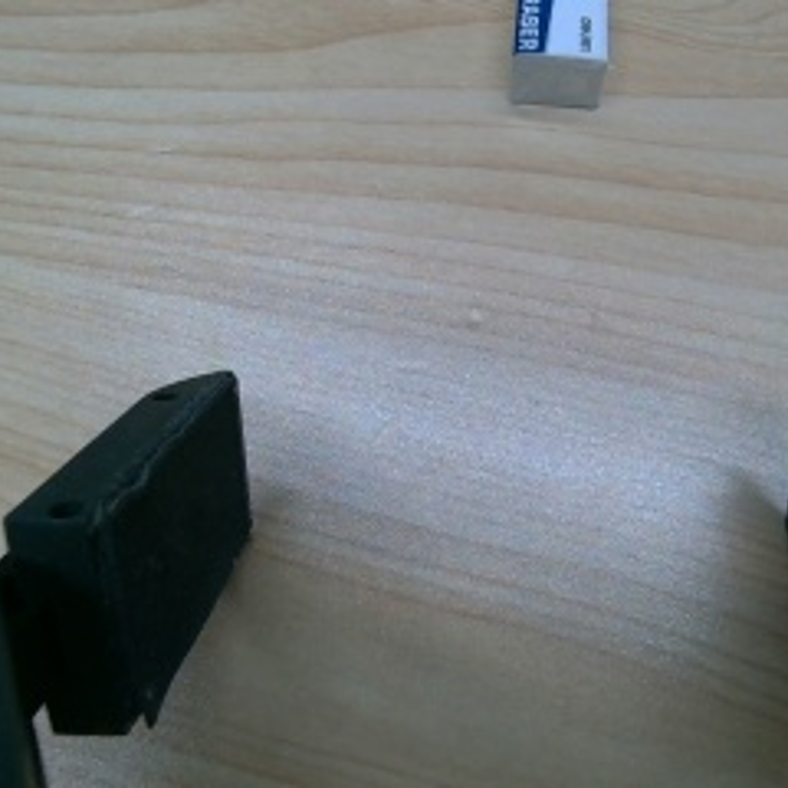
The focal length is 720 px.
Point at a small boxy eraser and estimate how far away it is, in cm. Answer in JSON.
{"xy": [559, 80], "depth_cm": 13.5}
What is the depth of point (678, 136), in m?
0.137
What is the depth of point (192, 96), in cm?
14.2
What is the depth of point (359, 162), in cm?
13.3
